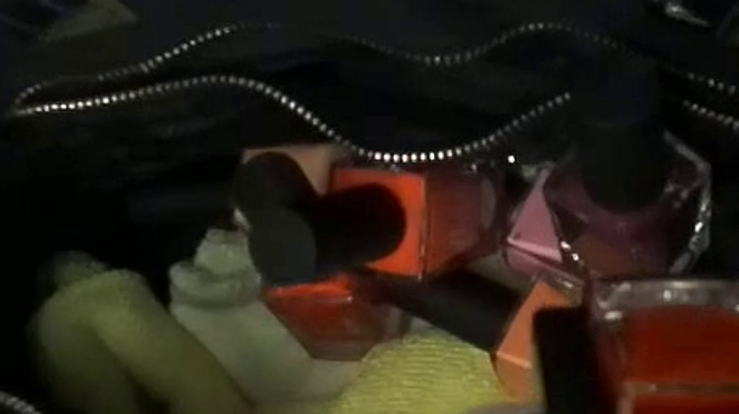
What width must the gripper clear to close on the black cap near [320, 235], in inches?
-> 0.7 inches.
